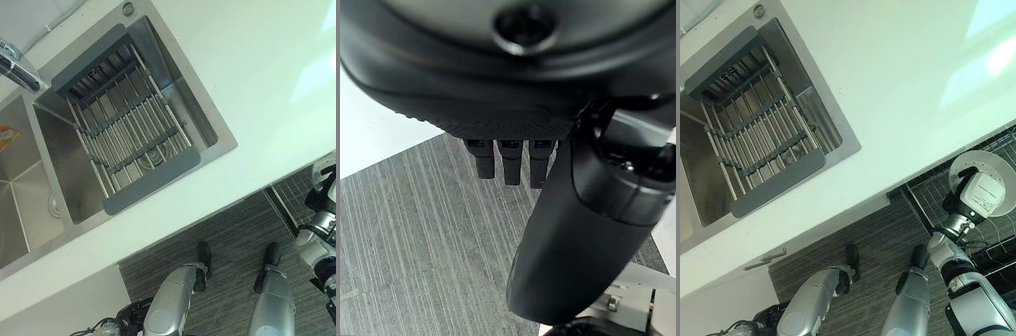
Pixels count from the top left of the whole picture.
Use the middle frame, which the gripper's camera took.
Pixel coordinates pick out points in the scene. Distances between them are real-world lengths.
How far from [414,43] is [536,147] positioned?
3.37 inches

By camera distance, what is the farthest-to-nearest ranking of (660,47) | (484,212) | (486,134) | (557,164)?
(484,212) → (486,134) → (557,164) → (660,47)

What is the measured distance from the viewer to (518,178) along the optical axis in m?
0.18

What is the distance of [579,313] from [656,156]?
6.6cm

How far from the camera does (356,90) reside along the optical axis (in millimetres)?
517

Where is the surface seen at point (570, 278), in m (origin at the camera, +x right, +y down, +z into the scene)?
(0.021, 0.038, 0.069)

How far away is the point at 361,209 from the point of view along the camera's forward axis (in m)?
0.80

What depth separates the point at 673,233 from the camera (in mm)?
373

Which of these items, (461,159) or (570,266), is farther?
(461,159)

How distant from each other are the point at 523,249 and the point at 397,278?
816 mm

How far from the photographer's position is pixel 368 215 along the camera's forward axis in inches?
31.24

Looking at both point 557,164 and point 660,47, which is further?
point 557,164

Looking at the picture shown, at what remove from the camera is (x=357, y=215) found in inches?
31.62

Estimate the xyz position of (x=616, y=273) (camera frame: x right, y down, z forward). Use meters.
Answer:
(0.034, 0.033, 0.062)

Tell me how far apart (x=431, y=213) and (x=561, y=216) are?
2.441ft

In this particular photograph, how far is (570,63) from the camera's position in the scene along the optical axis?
0.146 feet

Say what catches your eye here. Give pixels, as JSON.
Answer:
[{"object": "grey striped floor", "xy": [401, 231]}]

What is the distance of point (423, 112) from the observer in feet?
0.21
